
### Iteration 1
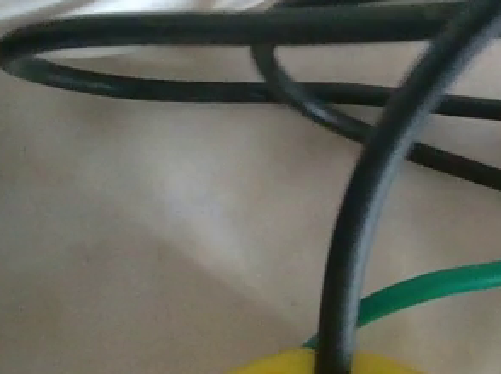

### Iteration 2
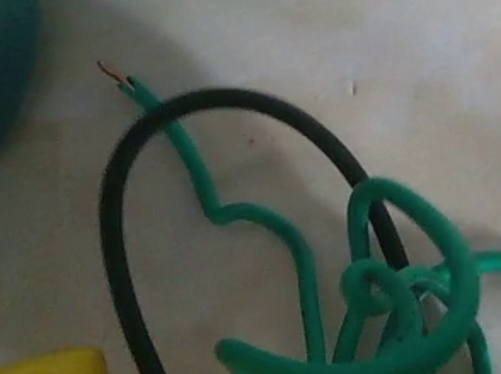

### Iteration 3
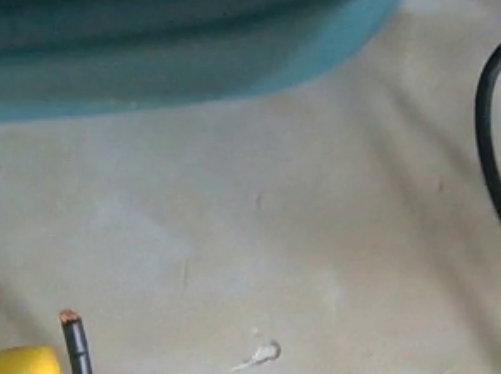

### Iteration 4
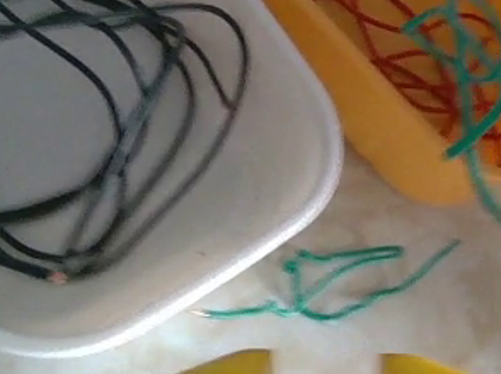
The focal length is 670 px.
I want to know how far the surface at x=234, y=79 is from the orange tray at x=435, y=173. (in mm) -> 103
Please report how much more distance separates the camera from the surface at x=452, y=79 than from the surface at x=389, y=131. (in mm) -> 78
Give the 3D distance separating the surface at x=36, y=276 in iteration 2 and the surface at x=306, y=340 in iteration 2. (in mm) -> 47
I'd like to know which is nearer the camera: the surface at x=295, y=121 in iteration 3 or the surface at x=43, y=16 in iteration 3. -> surface at x=43, y=16 in iteration 3
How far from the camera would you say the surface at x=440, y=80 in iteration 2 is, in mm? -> 110
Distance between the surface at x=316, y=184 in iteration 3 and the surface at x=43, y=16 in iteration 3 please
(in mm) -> 71
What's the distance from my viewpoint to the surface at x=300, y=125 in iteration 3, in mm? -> 139
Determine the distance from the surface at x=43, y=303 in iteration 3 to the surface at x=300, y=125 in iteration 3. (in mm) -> 63
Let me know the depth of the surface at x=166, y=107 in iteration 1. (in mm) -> 102
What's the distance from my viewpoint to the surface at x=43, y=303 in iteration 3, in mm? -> 140
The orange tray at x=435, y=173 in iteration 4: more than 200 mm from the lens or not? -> yes
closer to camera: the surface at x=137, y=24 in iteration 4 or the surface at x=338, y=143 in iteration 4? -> surface at x=338, y=143 in iteration 4
